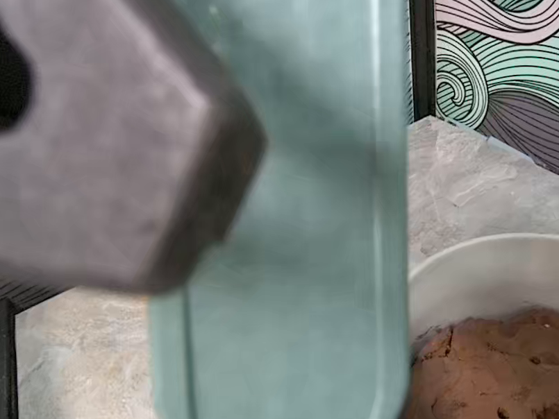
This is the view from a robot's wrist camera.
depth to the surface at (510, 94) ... 67.0 cm
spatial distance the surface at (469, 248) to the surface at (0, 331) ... 53.5 cm
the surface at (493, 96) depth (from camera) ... 69.4 cm
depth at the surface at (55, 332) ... 54.3 cm
